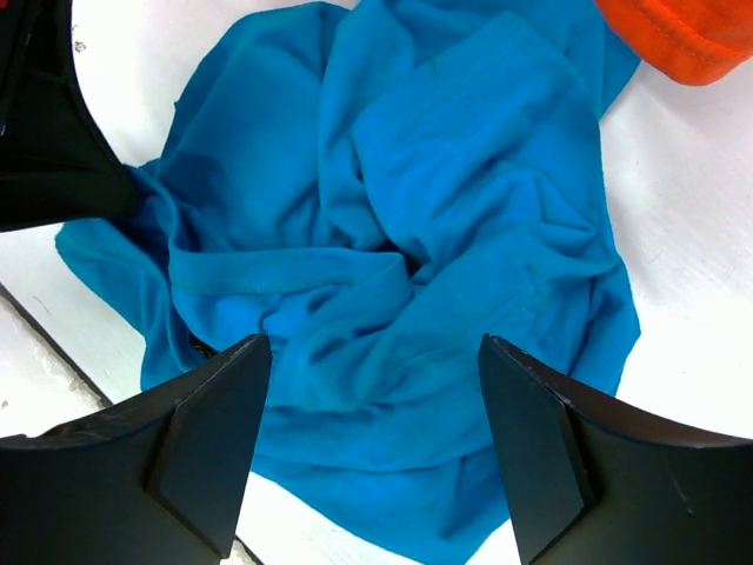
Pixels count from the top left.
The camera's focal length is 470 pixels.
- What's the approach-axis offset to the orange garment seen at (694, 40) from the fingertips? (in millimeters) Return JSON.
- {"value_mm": 68}
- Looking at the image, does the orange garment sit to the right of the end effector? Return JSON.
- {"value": true}
